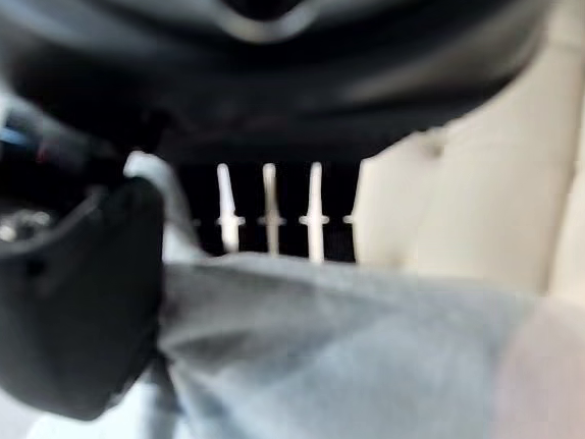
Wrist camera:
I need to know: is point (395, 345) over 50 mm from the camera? yep
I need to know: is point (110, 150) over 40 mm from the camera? yep
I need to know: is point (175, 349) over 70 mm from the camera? yep
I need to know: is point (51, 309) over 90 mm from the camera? nope
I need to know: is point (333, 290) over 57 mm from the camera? yep
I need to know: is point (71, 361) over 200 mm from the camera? nope
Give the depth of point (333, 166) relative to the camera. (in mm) 114 mm
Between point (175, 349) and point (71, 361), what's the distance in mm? 34 mm
